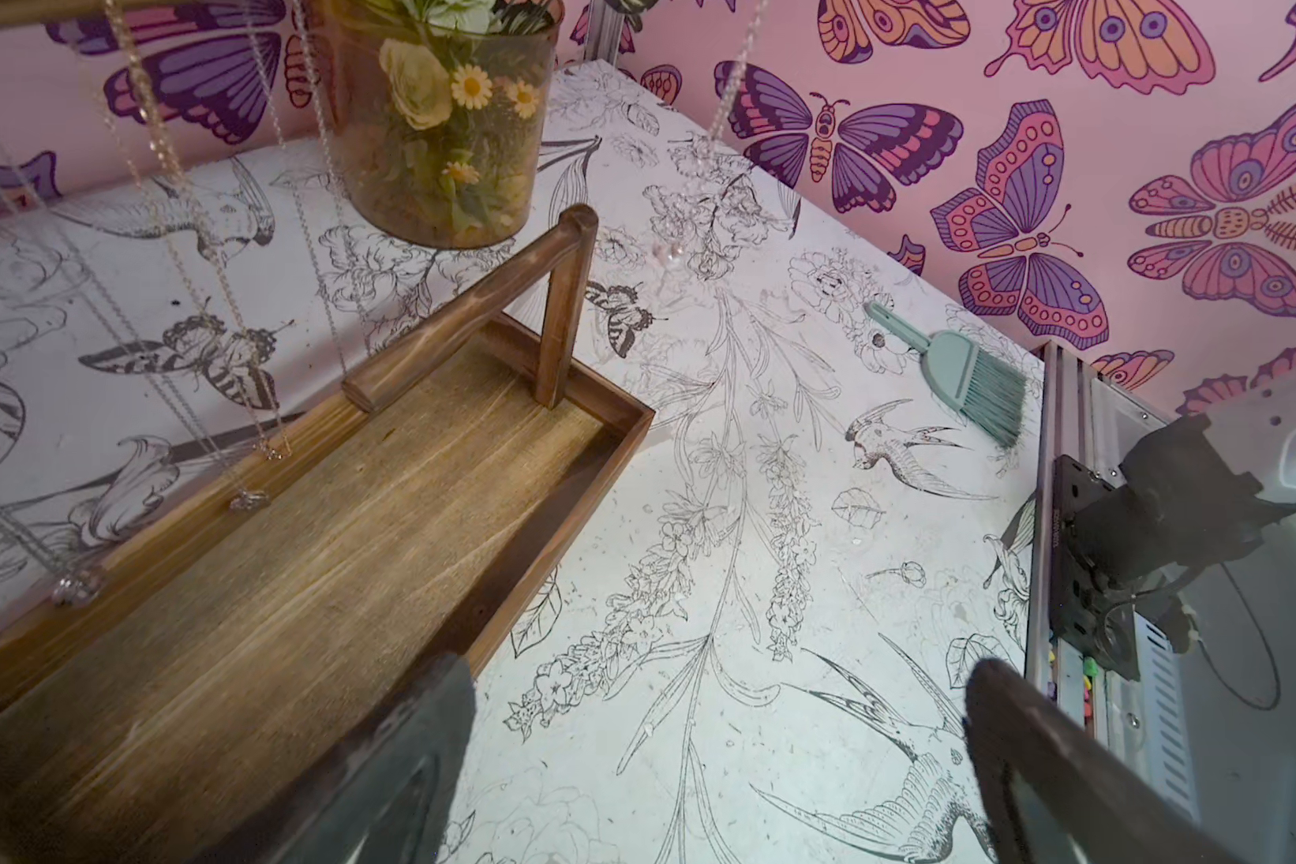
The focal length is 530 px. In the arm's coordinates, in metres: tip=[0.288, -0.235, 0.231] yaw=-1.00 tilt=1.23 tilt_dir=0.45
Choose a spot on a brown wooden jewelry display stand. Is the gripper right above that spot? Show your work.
Brown wooden jewelry display stand: at (319, 544)
Where the gripper would land: (572, 822)
Offset right in the image: about -0.153 m
Offset up in the image: about 0.106 m
Image right, in the arm's axes = (cos(yaw), sin(yaw)) = (cos(-1.00), sin(-1.00)) = (0.540, -0.841)
Image up, in the arm's axes = (-sin(yaw), cos(yaw)) = (0.841, 0.540)
Move = offset right * image right + offset up * image up = -0.153 * (0.540, -0.841) + 0.106 * (0.841, 0.540) = (0.007, 0.186) m
Goal = tip + move = (0.288, -0.235) + (0.007, 0.186) = (0.295, -0.049) m
Length of the move = sqrt(0.007^2 + 0.186^2) = 0.186 m
Lined up (within 0.02 m)? 0.186 >= 0.02, so no
